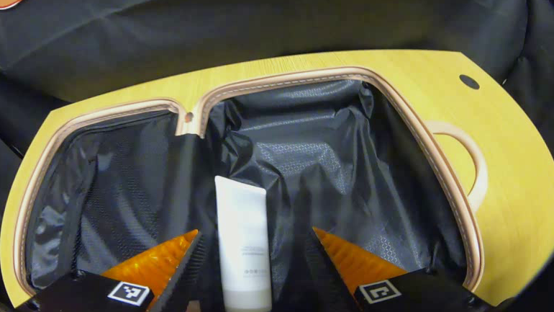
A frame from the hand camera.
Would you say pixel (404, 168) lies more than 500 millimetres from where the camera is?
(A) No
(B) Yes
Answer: (A)
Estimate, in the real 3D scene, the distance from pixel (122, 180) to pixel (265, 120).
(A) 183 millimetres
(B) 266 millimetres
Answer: (A)
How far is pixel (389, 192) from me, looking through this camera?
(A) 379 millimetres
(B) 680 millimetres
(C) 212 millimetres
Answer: (C)
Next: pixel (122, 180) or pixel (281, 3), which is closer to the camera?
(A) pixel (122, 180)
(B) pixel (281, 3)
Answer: (A)
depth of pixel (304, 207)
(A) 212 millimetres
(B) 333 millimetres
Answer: (A)
